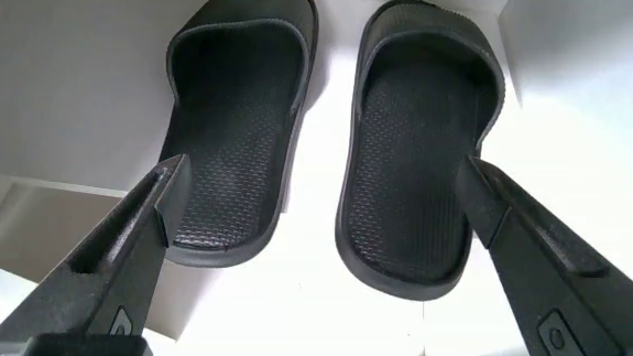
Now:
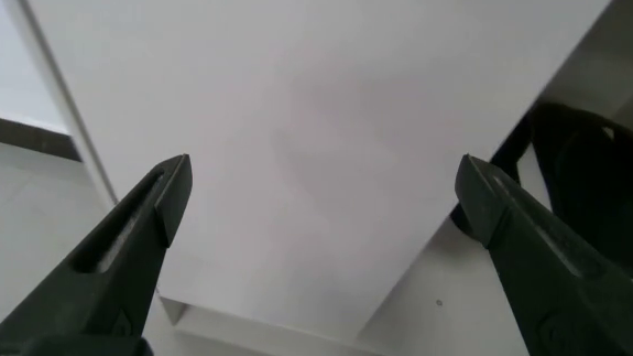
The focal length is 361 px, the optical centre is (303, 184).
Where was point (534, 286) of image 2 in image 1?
on the gripper
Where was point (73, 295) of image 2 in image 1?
on the gripper
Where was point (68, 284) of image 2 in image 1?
on the gripper
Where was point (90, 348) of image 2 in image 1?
on the gripper
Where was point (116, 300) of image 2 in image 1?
on the gripper
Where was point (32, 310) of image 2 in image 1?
on the gripper
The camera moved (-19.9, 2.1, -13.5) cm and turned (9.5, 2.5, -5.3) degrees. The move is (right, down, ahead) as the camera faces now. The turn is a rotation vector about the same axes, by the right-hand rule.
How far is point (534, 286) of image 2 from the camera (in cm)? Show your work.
Same point in image 1: it moves with the camera, so can't triangulate
Estimated depth ≈ 8.5 cm
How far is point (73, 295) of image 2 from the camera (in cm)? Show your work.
Same point in image 1: it moves with the camera, so can't triangulate
Estimated depth ≈ 6.9 cm
